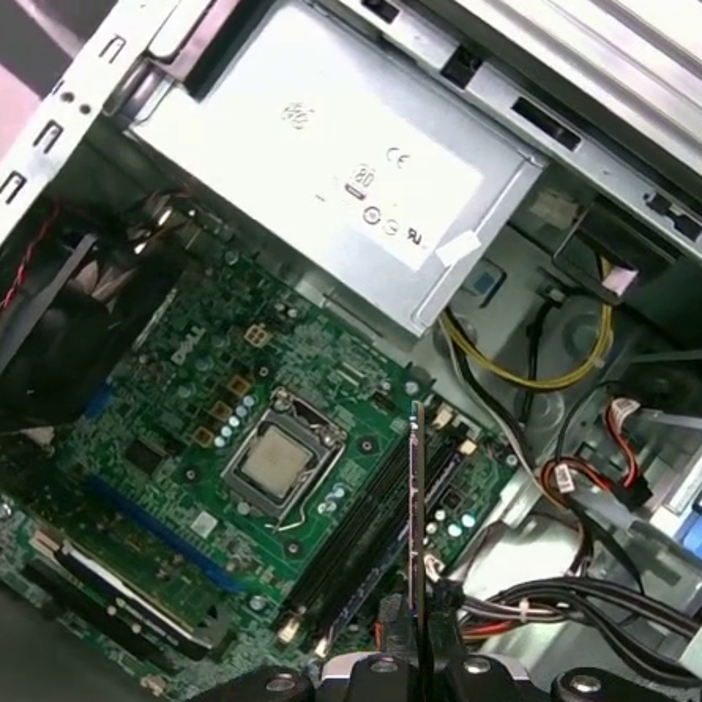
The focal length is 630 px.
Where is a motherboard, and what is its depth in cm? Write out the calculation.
Pixel: (210, 527)
Opposite edges: (84, 638), (364, 338)
Size in pixels = sqrt((364 - 84)**2 + (638 - 338)**2) = 410 px
Real size ~ 24.5 cm
Depth = focal length * real size / size in pixels = 630 * 24.5 / 410 = 37.6 cm
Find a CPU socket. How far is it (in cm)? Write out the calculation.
Pixel: (291, 448)
Opposite edges: (253, 505), (316, 410)
Size in pixels = sqrt((316 - 253)**2 + (505 - 410)**2) = 114 px
Real size ~ 6.6 cm
Depth = focal length * real size / size in pixels = 630 * 6.6 / 114 = 36.5 cm
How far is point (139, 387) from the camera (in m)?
0.371
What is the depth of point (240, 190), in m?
0.229
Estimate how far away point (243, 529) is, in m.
0.370
